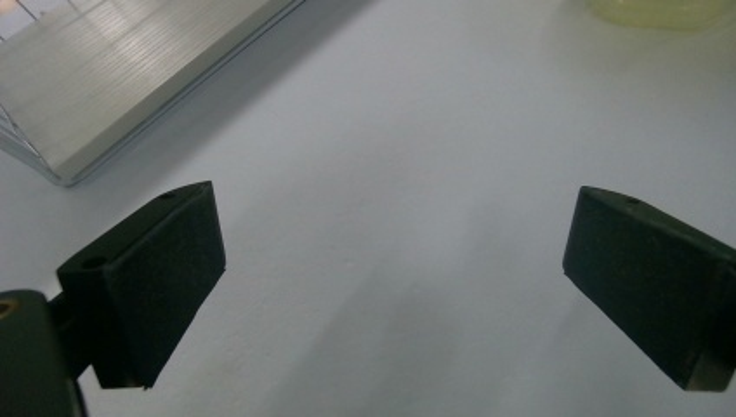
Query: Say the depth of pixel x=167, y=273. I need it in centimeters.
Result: I'd say 7.7 centimeters.
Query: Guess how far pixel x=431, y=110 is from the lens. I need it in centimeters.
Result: I'd estimate 18.3 centimeters.
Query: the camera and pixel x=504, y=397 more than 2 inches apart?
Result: Yes
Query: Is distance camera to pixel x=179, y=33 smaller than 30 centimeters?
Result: Yes
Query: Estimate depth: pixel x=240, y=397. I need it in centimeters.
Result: It's roughly 13.2 centimeters from the lens.
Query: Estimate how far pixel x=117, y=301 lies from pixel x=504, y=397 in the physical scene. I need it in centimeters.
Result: Straight line: 11.2 centimeters.
